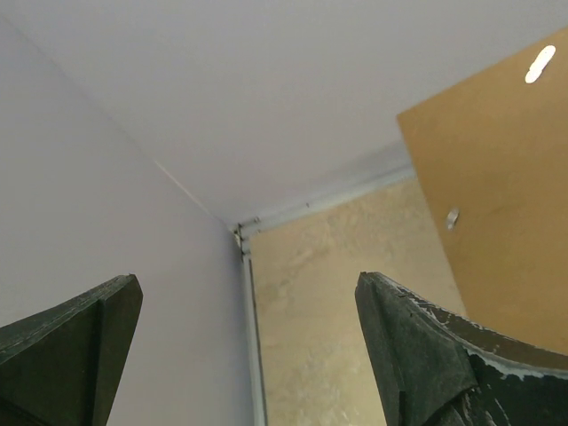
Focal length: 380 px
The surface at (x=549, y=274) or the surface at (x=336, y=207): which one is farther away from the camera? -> That's the surface at (x=336, y=207).
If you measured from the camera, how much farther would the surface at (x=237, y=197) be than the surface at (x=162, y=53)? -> 22.1 cm, approximately.
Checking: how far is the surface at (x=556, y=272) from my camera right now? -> Its depth is about 29.9 cm.
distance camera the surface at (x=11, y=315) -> I'd estimate 28.0 cm.
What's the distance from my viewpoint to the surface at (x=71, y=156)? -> 39.5 cm from the camera.
